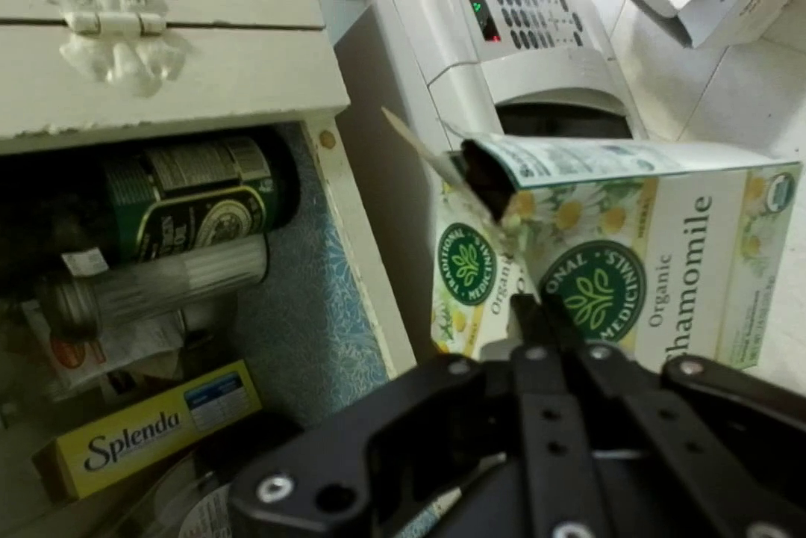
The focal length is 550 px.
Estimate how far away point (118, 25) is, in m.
0.244
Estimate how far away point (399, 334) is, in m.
0.352
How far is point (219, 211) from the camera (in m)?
0.316
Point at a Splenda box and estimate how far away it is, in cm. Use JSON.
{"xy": [157, 430], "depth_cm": 43.3}
